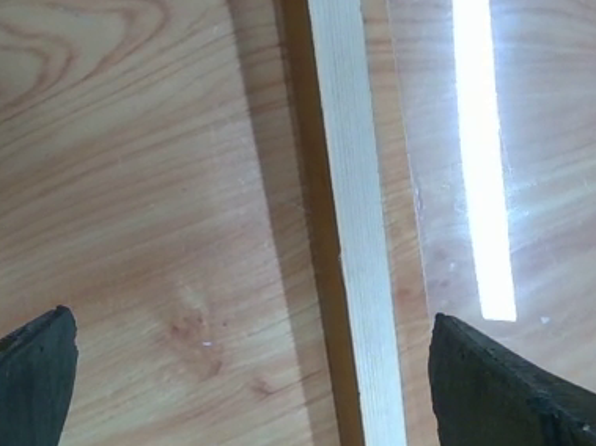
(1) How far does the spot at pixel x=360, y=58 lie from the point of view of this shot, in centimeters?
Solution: 18 centimeters.
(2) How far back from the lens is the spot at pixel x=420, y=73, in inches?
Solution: 9 inches.
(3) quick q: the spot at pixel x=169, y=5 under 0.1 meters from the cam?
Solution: No.
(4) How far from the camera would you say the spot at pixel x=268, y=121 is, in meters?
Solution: 0.21 meters.
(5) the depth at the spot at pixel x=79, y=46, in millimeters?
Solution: 186 millimeters.
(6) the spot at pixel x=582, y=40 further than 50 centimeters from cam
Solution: No.
